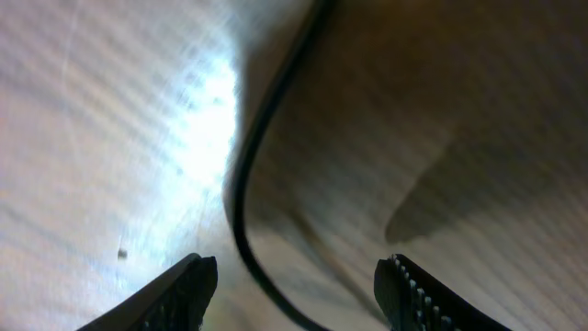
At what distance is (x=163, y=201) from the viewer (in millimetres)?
106

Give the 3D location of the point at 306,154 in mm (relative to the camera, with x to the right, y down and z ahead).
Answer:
(3, -4, 89)

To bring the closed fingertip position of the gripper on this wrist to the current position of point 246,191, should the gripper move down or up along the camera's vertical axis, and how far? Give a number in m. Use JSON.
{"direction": "up", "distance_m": 0.025}

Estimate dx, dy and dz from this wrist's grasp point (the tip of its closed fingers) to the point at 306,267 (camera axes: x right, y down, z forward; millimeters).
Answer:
(5, 5, 20)

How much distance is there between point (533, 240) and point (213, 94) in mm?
109

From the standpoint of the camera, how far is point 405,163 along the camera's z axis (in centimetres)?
8.6

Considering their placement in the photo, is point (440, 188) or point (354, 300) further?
point (354, 300)

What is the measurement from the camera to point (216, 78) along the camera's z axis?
8.0 centimetres

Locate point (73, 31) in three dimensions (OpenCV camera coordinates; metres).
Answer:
(-0.059, -0.035, 0.078)

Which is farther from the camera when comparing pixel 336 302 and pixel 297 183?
pixel 336 302

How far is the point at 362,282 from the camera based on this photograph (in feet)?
0.381

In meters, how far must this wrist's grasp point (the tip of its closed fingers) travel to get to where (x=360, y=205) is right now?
0.030

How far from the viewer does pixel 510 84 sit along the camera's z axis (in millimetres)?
71

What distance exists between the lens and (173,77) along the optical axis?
0.081 meters

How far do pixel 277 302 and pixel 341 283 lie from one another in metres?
0.031

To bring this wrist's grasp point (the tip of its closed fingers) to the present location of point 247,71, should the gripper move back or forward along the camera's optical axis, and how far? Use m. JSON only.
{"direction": "back", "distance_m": 0.017}

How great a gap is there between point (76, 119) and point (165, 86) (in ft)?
0.113

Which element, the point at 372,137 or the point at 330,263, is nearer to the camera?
the point at 372,137

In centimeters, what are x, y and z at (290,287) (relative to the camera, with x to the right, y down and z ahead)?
(-0.2, 5.0, 12.3)

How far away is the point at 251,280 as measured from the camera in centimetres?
12.4

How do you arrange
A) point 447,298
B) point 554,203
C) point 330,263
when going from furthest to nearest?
point 330,263, point 554,203, point 447,298

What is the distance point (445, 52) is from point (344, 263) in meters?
0.078

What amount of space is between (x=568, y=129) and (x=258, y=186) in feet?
0.282

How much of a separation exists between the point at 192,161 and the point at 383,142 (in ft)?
0.194

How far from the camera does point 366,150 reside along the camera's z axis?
0.086 meters

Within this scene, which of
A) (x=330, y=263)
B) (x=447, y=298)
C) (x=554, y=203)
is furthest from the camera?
(x=330, y=263)

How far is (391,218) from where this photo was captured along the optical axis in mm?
98
